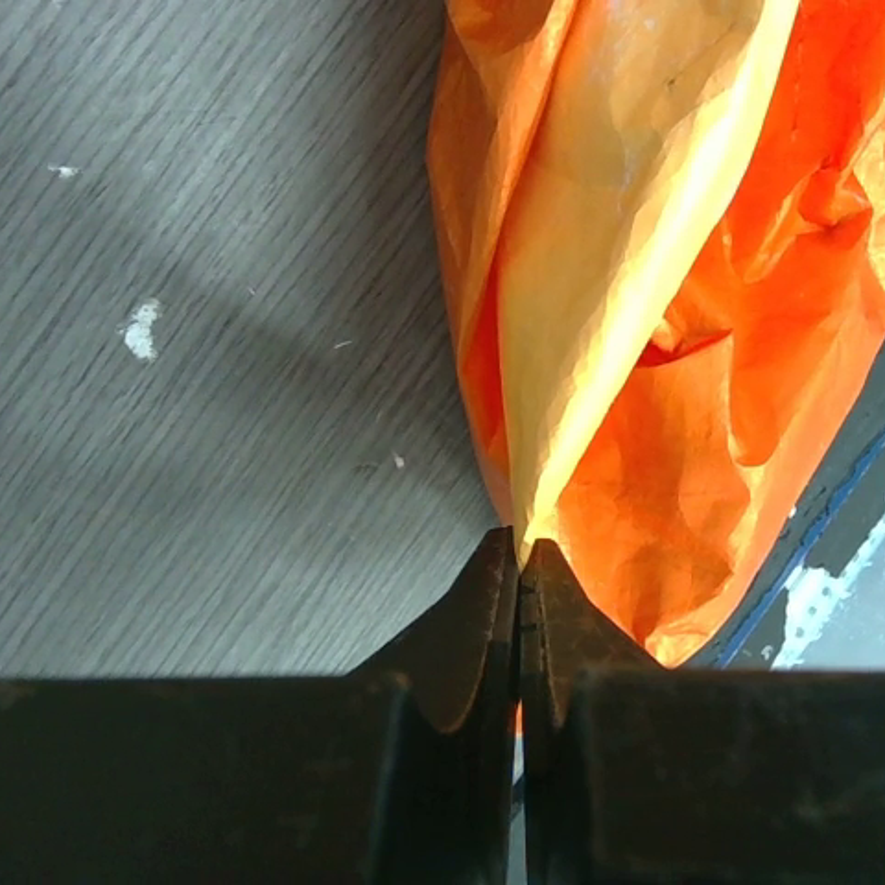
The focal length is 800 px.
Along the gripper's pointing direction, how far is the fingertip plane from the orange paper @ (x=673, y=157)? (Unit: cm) 1.7 cm.
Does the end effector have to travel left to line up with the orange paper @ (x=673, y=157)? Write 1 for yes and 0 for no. 0
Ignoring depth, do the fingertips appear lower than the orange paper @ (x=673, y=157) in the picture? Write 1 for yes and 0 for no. 1.
